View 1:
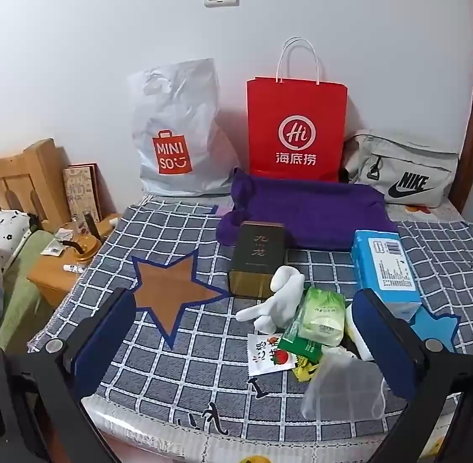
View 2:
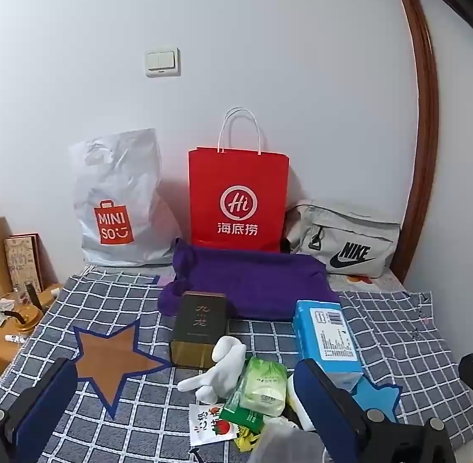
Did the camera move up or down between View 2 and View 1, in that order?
down
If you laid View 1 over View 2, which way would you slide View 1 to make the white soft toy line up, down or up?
down
